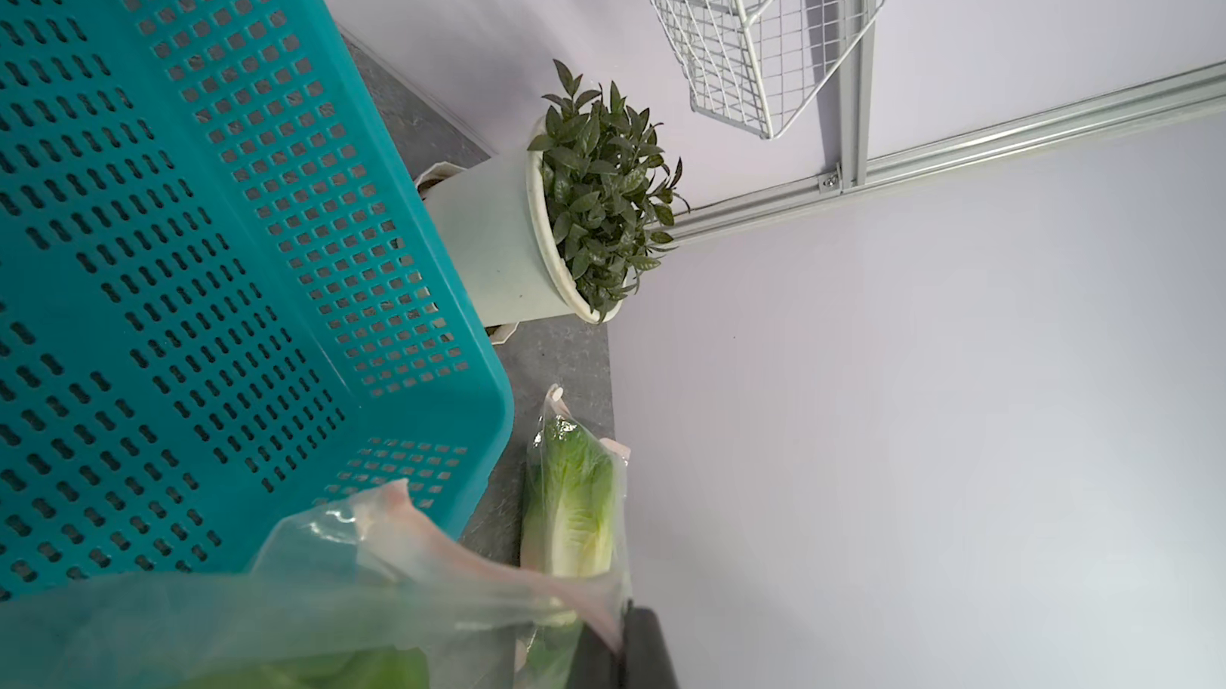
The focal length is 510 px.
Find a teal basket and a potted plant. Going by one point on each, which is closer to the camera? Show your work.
Teal basket: pixel (179, 336), depth ≈ 27.3 cm
Potted plant: pixel (551, 219), depth ≈ 38.8 cm
Compare the depths: 27.3 < 38.8
Closer: teal basket
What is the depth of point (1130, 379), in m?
0.600
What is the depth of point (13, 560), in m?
0.207
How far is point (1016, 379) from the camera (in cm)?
64.5
